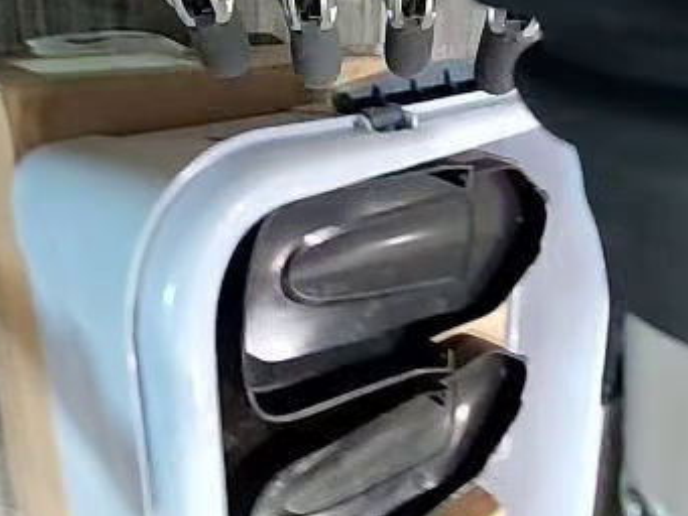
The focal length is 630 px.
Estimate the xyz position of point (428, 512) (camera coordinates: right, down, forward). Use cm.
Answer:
(6.3, 18.8, 48.7)

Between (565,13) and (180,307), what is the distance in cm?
15.5

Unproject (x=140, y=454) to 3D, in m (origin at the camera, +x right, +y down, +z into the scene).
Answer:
(-0.067, 0.064, 0.216)

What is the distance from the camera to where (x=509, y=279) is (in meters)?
0.401

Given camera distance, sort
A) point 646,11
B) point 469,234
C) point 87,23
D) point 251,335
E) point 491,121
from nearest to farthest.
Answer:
point 646,11, point 491,121, point 251,335, point 469,234, point 87,23

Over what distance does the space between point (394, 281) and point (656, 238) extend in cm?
27.8

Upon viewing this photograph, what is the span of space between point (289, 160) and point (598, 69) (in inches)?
5.88

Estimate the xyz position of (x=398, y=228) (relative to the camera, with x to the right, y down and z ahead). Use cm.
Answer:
(2.8, -1.5, 32.3)

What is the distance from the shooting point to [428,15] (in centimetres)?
15.9

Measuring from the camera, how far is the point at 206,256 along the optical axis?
0.191m

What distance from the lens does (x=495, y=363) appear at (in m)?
0.457

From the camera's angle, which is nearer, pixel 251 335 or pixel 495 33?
pixel 495 33

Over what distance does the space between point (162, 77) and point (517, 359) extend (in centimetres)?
33.9

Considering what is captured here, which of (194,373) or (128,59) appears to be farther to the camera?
(128,59)

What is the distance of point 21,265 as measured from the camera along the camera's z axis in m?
0.459

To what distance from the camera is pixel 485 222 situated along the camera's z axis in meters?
0.369

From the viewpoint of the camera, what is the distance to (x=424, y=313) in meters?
0.370

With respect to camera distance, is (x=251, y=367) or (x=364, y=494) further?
(x=364, y=494)

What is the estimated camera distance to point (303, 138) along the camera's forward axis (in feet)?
0.688

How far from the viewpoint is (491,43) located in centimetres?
16.2

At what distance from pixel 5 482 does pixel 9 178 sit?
382mm

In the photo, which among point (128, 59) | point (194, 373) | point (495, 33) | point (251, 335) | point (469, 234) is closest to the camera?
point (495, 33)

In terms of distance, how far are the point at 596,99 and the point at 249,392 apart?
26.3cm
